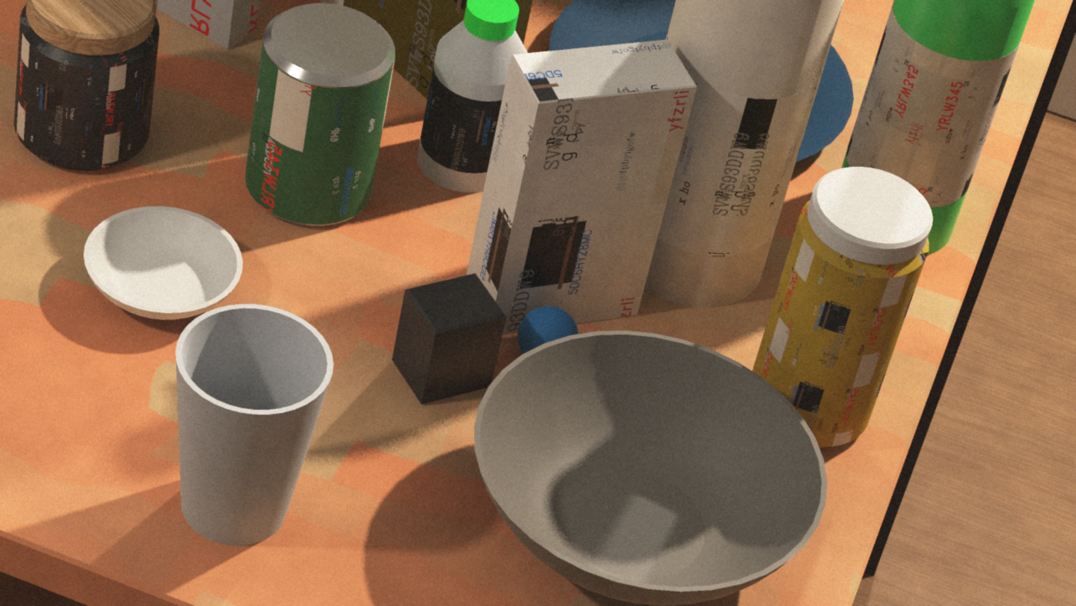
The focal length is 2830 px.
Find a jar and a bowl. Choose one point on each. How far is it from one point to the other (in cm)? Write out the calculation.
Jar: pixel (845, 298), depth: about 148.0 cm
Bowl: pixel (163, 261), depth: about 157.6 cm
Offset across the image: about 37.0 cm
Depth offset = 157.6 - 148.0 = 9.6 cm
Distance = sqrt(offset across the image^2 + depth offset^2) = sqrt(37.0^2 + 9.6^2) = 38.2 cm
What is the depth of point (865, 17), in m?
1.871
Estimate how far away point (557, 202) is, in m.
1.527
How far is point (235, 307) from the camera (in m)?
1.409
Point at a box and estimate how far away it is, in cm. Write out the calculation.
Location: (580, 178)
Edges: (489, 166), (666, 203)
Apparent size = sqrt((666 - 489)^2 + (203 - 166)^2) = 181 px
Real size: about 10.0 cm
Distance from the camera = focal length * real size / apparent size = 2830 * 10.0 / 181 = 156.4 cm
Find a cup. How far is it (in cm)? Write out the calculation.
Location: (237, 444)
Edges: (252, 305), (261, 541)
Apparent size = sqrt((261 - 252)^2 + (541 - 305)^2) = 236 px
Real size: about 12.2 cm
Distance from the camera = focal length * real size / apparent size = 2830 * 12.2 / 236 = 146.3 cm
